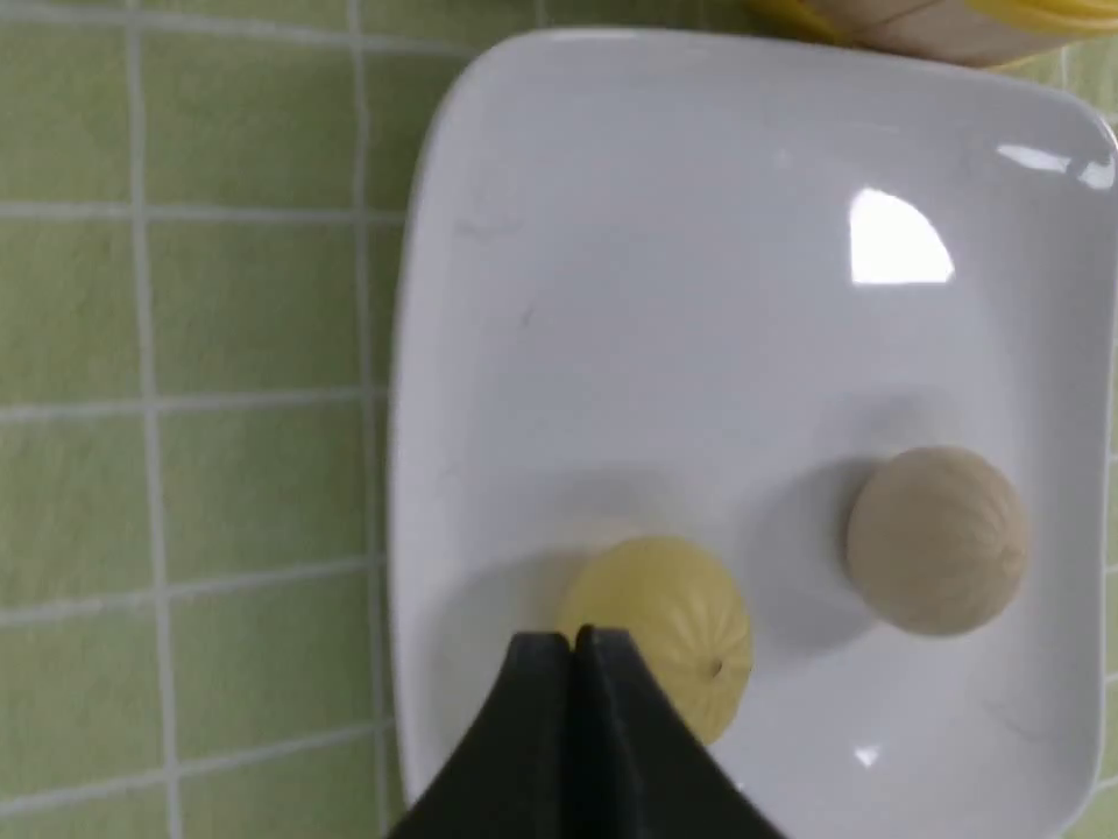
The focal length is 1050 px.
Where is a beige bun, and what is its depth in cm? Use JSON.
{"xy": [936, 540], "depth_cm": 28.2}
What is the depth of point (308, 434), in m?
0.246
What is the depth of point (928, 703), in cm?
33.3
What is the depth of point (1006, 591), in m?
0.289
